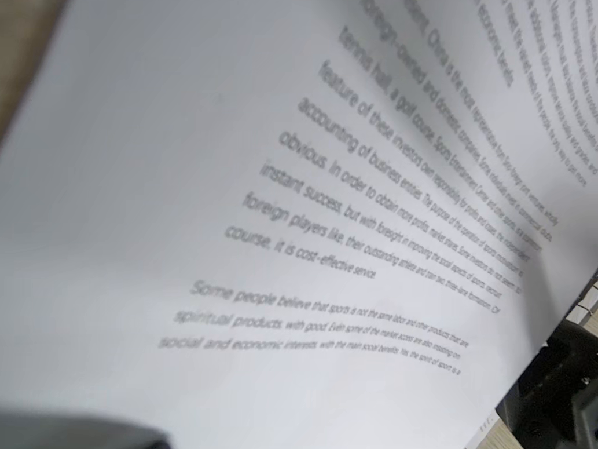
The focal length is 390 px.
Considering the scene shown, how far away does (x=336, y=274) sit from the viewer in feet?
0.30

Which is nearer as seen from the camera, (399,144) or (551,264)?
(399,144)

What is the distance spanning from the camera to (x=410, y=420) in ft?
0.55

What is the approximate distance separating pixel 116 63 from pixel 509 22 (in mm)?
75

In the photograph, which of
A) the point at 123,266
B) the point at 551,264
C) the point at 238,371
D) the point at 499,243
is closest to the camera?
the point at 123,266

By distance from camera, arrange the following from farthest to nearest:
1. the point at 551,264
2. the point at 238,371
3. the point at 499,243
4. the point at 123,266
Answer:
the point at 551,264, the point at 499,243, the point at 238,371, the point at 123,266

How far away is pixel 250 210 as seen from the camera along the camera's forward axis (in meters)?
0.07

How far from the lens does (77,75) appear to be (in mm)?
47

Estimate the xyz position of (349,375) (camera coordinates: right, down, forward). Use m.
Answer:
(0.017, 0.046, 0.124)

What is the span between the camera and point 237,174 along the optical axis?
0.06m

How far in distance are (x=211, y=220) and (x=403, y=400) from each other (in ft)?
0.42

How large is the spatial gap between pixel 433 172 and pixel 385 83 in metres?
0.03

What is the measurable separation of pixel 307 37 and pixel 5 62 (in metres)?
0.04

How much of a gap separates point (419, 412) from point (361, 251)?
0.375ft

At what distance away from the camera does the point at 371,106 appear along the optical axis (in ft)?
0.23

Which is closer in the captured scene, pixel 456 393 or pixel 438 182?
pixel 438 182

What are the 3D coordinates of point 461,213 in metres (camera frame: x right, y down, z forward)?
(0.048, -0.003, 0.109)

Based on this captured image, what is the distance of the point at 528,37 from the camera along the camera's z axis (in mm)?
84

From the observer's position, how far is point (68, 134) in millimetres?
50

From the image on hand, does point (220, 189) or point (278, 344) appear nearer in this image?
point (220, 189)

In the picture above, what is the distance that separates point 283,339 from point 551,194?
0.11 meters

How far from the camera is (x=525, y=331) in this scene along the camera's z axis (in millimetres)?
177

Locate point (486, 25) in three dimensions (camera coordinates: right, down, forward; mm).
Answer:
(38, -38, 75)
